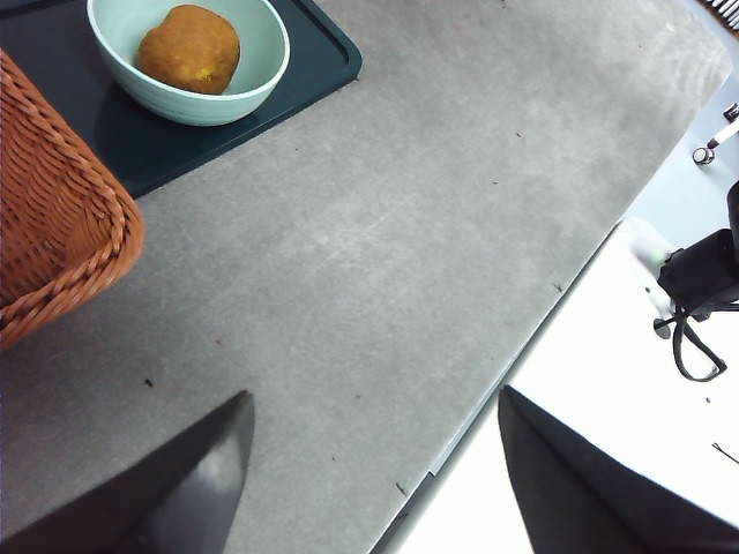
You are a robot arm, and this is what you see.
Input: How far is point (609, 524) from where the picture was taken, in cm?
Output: Somewhere near 7.4 cm.
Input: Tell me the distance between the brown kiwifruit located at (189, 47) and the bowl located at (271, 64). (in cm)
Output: They're about 5.4 cm apart.
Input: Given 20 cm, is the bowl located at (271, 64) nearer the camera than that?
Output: No.
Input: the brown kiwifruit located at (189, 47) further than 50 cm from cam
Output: No.
